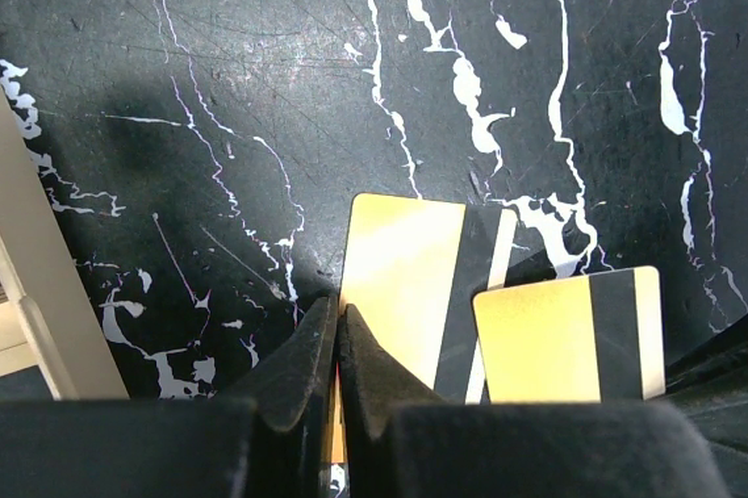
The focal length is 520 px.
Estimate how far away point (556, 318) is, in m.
0.16
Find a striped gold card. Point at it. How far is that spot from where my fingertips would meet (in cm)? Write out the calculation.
Where the fingertips would meet: at (336, 316), depth ≈ 14.9 cm
Striped gold card: at (579, 338), depth ≈ 16.3 cm
Forward = object depth − fingertip depth = 16.3 − 14.9 = 1.4 cm
Right of the fingertips ≈ 7.7 cm
Down from the fingertips ≈ 0.9 cm
Distance = √(forward² + right² + down²) = √(1.4² + 7.7² + 0.9²) = 7.9 cm
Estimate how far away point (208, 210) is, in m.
0.14
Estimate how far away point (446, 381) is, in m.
0.17
